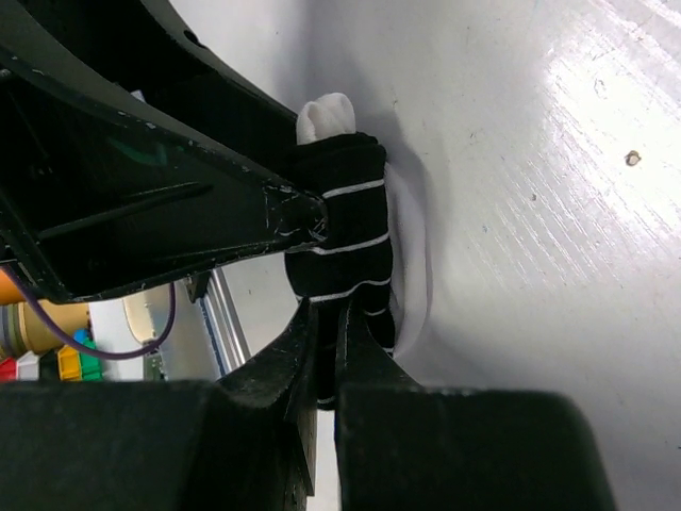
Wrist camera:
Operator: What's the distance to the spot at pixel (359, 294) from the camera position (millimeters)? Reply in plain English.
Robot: The spot at pixel (359, 294) has a depth from the camera of 130 mm.
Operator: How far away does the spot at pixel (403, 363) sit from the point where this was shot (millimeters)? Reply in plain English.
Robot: From the viewpoint of this photo, the spot at pixel (403, 363) is 154 mm away.
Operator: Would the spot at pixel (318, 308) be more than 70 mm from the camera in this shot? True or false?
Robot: True.
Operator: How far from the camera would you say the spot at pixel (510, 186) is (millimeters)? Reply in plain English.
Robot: The z-distance from the camera to the spot at pixel (510, 186) is 104 mm.
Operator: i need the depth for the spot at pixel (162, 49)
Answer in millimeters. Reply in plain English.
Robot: The camera sees the spot at pixel (162, 49) at a depth of 145 mm.
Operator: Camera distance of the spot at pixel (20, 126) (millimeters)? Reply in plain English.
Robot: The estimated depth of the spot at pixel (20, 126) from the camera is 108 mm.
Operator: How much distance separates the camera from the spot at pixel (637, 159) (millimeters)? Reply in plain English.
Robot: The camera sees the spot at pixel (637, 159) at a depth of 80 mm.
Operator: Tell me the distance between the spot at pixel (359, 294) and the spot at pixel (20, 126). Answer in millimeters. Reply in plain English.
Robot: distance from the spot at pixel (359, 294) to the spot at pixel (20, 126) is roughly 103 mm
